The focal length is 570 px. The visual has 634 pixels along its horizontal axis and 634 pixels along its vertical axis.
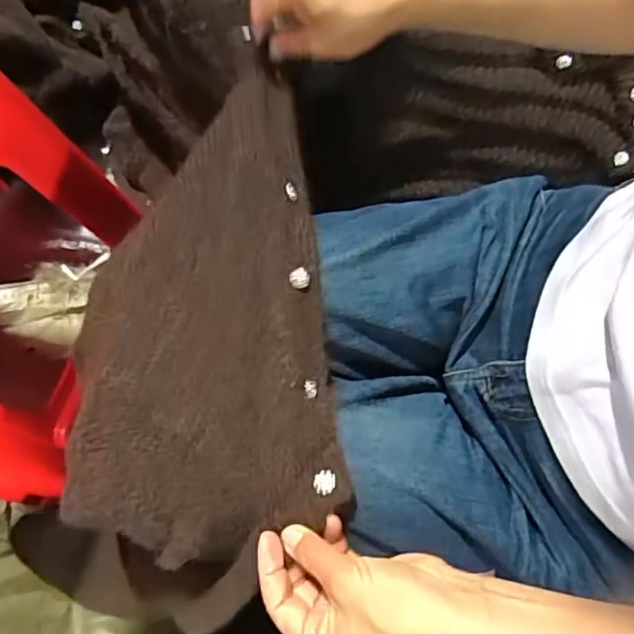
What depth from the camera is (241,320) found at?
0.418 metres

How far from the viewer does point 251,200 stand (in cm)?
45.2

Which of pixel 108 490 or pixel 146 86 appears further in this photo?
pixel 146 86

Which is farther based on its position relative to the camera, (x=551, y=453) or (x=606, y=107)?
(x=606, y=107)

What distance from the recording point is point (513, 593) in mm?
338

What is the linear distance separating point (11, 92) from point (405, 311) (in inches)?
14.22

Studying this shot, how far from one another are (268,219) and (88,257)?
51.5 cm

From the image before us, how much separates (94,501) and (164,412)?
0.095 meters

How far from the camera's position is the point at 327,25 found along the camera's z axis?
1.473 ft

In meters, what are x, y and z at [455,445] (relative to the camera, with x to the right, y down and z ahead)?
(0.103, 0.096, 0.420)

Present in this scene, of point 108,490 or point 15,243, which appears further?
point 15,243

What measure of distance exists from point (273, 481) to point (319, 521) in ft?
0.134

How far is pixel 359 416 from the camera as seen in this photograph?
1.424 feet

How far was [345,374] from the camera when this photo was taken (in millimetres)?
479

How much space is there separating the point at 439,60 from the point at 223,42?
0.775 ft

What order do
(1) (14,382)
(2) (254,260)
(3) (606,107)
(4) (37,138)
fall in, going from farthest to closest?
(1) (14,382) > (3) (606,107) > (4) (37,138) > (2) (254,260)

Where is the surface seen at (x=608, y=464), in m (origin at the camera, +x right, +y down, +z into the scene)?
(0.176, 0.089, 0.341)

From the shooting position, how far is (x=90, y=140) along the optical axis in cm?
92.7

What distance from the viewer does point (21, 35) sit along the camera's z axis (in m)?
0.734

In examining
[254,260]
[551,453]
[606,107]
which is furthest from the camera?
[606,107]

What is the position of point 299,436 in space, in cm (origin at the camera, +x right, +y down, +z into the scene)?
(-1.2, 8.2, 38.9)

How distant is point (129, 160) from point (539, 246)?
0.667m

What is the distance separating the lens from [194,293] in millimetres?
424
